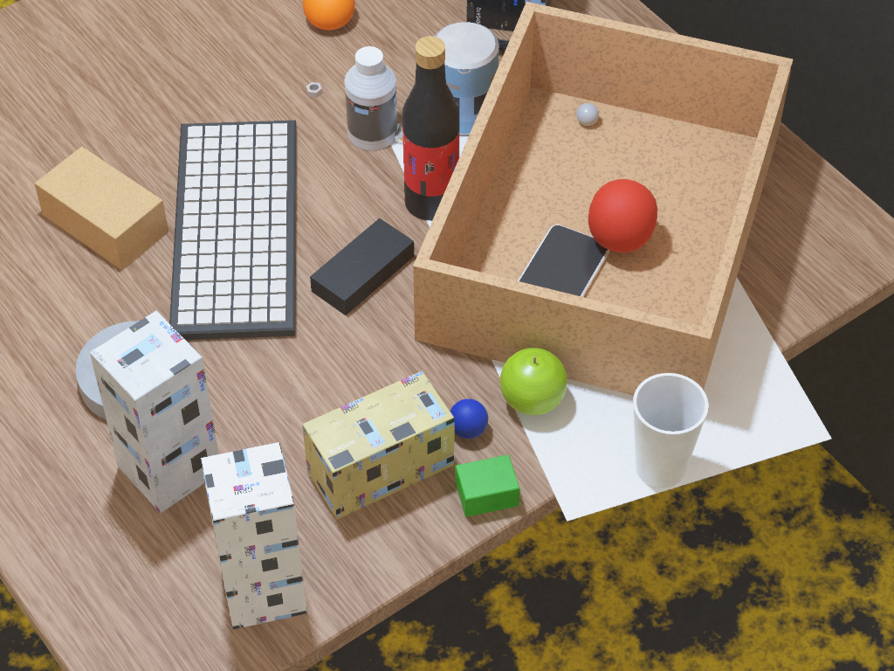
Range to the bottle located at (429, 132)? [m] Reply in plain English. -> It's 1.95 m away.
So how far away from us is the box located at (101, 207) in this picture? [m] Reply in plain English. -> The camera is 2.01 m from the box located at (101, 207).
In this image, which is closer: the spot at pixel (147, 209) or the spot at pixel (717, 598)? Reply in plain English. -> The spot at pixel (147, 209), I think.
